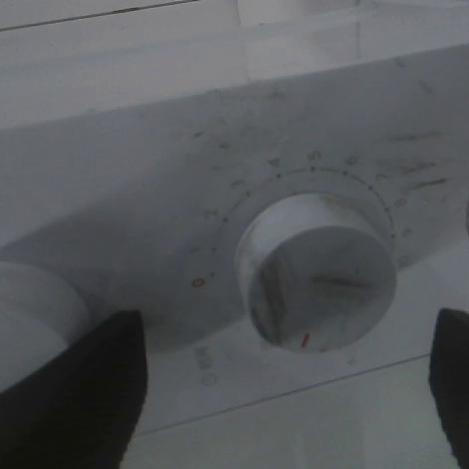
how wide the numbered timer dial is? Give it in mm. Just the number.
36
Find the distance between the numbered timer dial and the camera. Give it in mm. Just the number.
115
